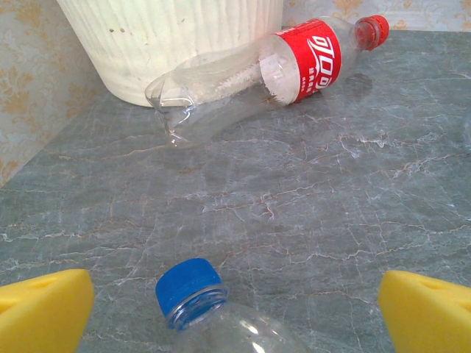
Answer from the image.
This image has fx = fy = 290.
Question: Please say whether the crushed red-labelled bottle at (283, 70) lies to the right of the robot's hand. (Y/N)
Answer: Y.

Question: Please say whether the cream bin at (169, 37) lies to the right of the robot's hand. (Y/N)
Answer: N.

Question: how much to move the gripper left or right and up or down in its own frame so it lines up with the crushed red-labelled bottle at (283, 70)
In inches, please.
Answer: The in-plane displacement from the gripper axis to the crushed red-labelled bottle at (283, 70) amounts to 1.5 in right and 1.9 in up.

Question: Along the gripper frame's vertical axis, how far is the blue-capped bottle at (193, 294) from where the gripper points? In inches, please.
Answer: The gripper's vertical error to the blue-capped bottle at (193, 294), expressed in its own frame, is 1.2 in down.

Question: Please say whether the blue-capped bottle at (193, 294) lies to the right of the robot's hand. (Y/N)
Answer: N.

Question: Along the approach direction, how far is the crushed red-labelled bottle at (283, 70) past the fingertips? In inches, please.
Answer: Along the tool axis, the crushed red-labelled bottle at (283, 70) sits beyond the tool tip by 7.4 in.

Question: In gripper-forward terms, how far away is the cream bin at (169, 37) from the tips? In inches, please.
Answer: The approach depth from the fingertips to the cream bin at (169, 37) is about 7.5 in.

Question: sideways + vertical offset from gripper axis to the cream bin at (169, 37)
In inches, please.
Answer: In the tool frame, pointing the fingers straight at the cream bin at (169, 37) calls for a shift of 2.2 in left and 2.9 in up.

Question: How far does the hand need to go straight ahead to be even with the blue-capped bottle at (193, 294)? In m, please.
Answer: Measured along the approach axis, the fingertips are short of the blue-capped bottle at (193, 294) by 0.022 m.

